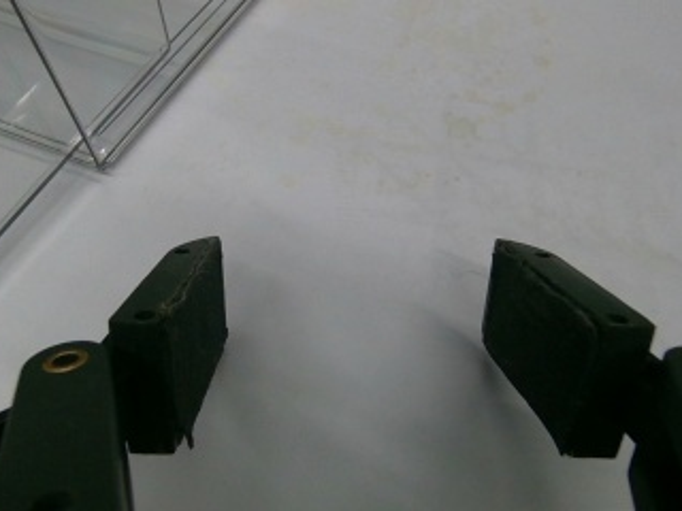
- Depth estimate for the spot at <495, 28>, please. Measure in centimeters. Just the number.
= 18.4
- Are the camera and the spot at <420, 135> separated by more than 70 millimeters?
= yes
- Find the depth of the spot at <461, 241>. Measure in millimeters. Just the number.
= 131
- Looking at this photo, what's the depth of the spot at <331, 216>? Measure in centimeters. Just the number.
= 13.1
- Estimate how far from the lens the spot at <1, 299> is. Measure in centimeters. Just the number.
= 11.0
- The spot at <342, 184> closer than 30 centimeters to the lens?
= yes
